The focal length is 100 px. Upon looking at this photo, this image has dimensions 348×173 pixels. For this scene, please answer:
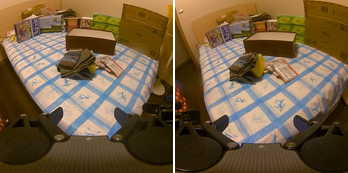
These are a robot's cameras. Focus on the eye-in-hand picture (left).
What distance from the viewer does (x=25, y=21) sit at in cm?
71.2

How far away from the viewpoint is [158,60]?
707 mm

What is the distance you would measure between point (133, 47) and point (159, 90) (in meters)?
0.740

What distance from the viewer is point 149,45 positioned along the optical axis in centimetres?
65.6

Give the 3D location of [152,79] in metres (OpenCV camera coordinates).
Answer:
(0.424, -0.041, 0.540)

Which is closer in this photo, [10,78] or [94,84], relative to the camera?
[94,84]

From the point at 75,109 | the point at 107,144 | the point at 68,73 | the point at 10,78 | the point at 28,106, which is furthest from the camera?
the point at 10,78

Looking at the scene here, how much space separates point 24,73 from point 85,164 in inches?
23.09

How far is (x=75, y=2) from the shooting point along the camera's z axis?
4.374ft

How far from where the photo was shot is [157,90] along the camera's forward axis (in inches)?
41.51

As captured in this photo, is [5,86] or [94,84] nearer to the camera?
[94,84]

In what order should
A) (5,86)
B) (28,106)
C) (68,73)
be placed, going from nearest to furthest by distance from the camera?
(68,73) < (28,106) < (5,86)

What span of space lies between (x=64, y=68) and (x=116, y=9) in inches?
50.00

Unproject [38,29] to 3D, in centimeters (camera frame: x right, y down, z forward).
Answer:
(-55.0, -64.9, 90.3)

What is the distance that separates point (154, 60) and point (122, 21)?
1.439 feet

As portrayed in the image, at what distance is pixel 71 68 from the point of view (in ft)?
1.553

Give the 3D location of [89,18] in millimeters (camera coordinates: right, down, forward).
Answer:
(21, -682, 830)

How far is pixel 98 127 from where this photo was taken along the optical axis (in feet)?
1.057

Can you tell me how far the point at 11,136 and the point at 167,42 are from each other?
142.2 cm

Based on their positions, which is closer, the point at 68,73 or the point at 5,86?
the point at 68,73

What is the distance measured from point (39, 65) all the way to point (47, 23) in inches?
27.82

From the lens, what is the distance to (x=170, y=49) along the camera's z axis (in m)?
0.840

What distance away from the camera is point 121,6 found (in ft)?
3.220
